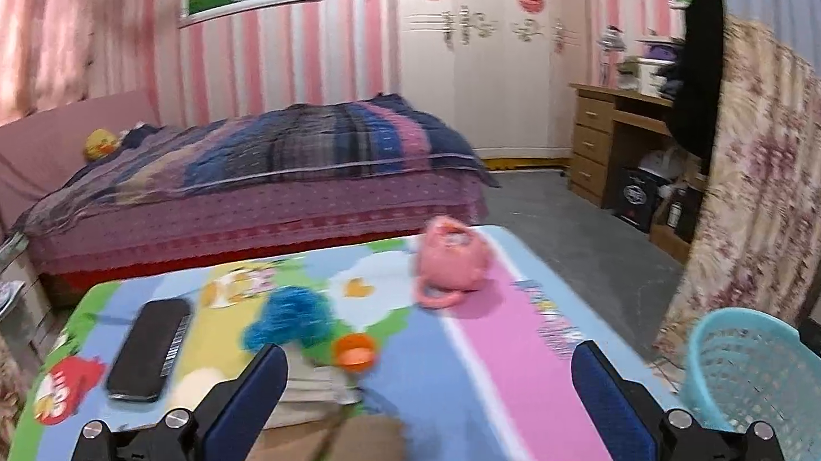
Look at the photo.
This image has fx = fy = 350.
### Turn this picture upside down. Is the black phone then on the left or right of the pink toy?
right

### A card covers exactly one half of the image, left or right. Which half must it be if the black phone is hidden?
left

